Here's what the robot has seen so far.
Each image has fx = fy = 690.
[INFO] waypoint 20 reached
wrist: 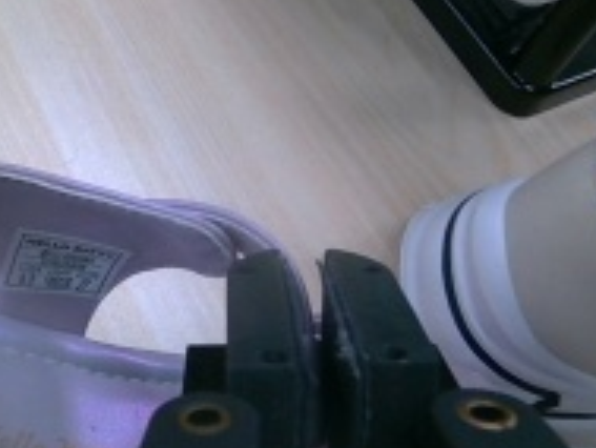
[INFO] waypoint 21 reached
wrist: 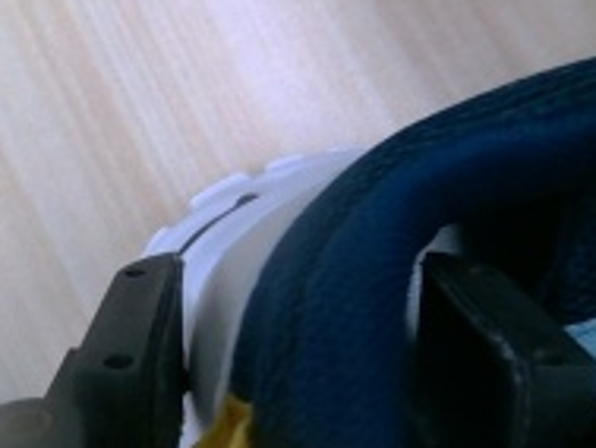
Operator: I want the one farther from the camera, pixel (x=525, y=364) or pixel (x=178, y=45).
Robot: pixel (x=178, y=45)
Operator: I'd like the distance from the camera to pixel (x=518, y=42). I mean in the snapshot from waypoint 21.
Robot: 16.2 cm
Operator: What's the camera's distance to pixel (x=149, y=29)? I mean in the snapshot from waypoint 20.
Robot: 25.2 cm
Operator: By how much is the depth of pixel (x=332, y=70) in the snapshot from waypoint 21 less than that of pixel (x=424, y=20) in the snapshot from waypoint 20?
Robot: 12.6 cm
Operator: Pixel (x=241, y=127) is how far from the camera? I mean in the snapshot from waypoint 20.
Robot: 24.0 cm
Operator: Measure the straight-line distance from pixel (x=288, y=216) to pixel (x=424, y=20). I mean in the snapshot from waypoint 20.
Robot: 11.3 cm
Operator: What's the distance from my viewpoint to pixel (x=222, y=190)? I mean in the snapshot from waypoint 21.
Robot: 15.8 cm
